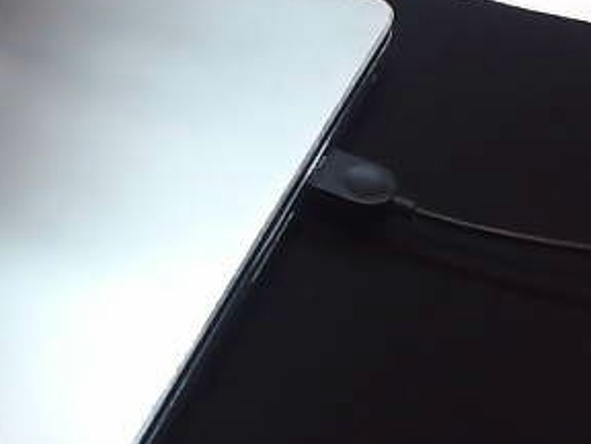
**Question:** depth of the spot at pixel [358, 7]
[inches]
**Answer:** 10.7

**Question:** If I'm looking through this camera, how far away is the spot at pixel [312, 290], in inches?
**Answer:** 8.8

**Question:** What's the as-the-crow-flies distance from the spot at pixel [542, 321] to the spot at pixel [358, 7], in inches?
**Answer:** 4.1

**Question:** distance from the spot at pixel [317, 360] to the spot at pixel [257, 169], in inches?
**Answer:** 1.9

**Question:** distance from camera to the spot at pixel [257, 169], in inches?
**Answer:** 8.9

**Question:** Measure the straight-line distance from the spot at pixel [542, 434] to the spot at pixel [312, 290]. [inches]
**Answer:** 2.2

